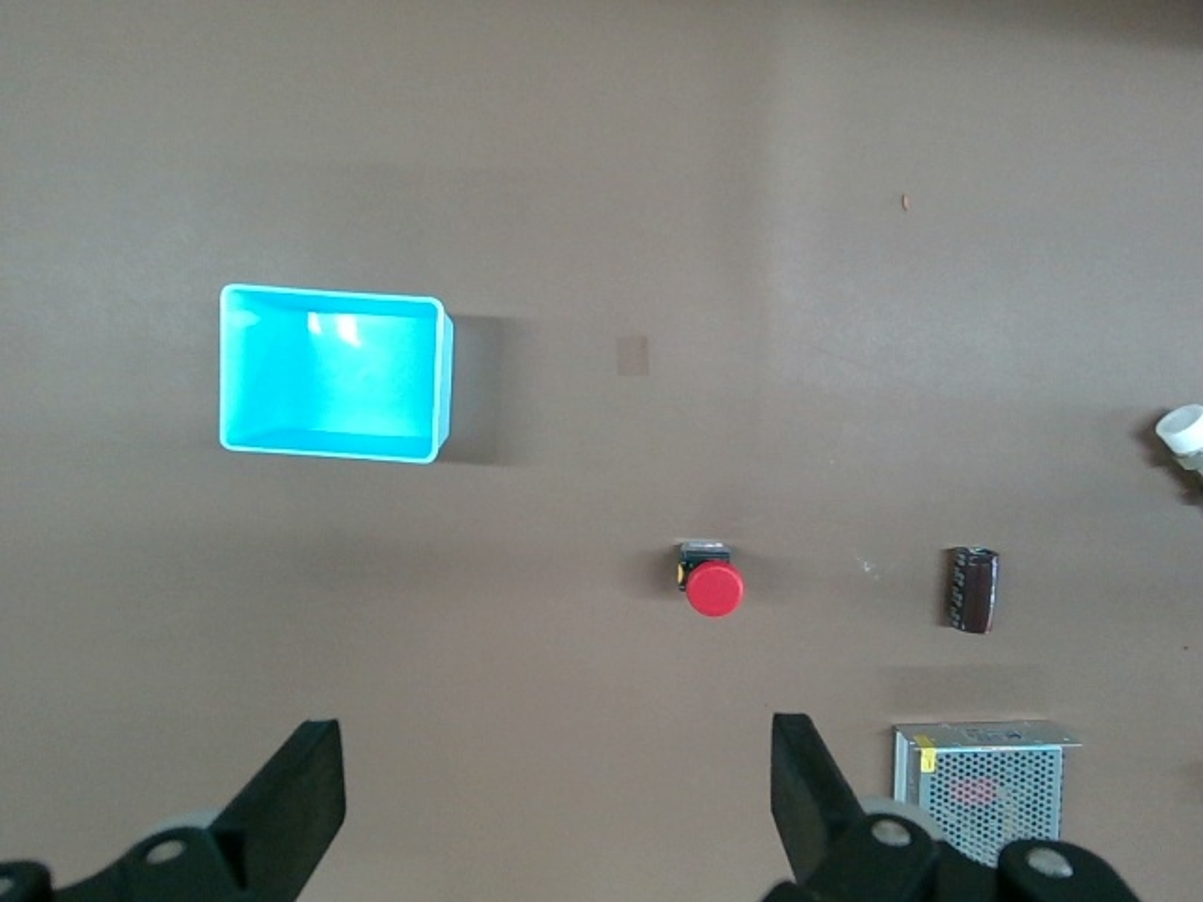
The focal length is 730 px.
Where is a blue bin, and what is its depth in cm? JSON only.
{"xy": [331, 374], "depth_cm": 54.7}
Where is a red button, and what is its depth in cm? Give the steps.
Position in the image: (717, 583)
Edges: (687, 588), (743, 588)
Size in the image = 743 - 687 = 56 px
True size: about 3.8 cm
Depth = focal length * true size / size in the image = 730 * 3.8 / 56 = 49.5 cm
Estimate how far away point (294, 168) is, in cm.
52.8
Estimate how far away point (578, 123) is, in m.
0.527
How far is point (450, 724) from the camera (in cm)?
57.9
